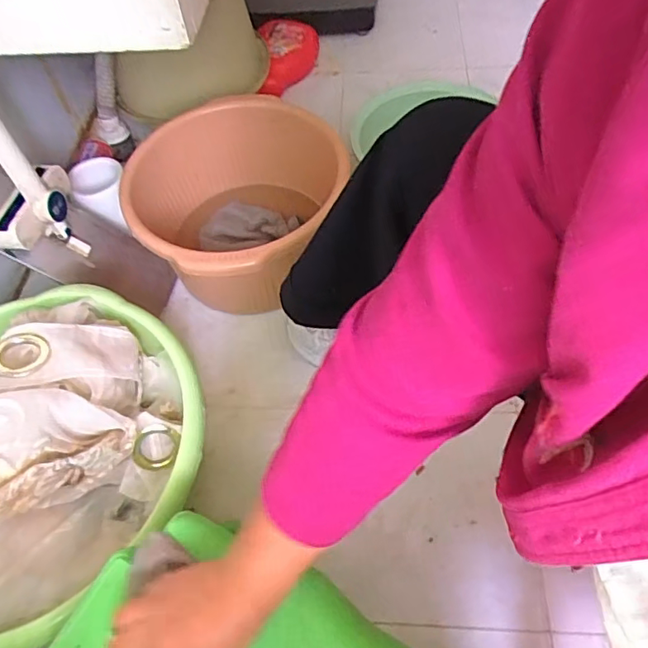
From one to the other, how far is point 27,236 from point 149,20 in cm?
33.6

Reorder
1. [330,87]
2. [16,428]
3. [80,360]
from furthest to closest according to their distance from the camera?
[330,87], [80,360], [16,428]

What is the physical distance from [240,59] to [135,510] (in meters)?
1.053

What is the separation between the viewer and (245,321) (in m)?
0.969

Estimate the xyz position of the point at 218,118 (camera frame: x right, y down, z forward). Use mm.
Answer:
(-193, -376, 1000)

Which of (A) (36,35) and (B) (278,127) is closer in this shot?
(A) (36,35)

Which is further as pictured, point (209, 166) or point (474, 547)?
point (209, 166)

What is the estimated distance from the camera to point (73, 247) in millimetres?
866

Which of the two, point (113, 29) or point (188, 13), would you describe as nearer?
point (113, 29)

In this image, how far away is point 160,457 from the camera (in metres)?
0.684

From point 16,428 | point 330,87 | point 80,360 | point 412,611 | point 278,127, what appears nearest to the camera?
point 16,428

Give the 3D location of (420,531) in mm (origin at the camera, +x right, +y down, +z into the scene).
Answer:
(138, 297, 782)

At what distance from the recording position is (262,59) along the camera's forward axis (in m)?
1.316

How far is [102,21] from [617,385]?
0.715 m

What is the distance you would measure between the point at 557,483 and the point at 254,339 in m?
0.754

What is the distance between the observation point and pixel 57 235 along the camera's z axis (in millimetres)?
829

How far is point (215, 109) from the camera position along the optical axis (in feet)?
3.261

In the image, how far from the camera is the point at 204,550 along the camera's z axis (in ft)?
1.763

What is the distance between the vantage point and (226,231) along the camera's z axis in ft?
3.423

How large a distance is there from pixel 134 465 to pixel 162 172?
0.572m

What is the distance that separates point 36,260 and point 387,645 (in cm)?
69.5

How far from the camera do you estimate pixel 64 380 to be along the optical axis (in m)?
0.619

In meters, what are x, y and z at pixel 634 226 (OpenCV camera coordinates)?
(0.087, -0.027, 0.153)
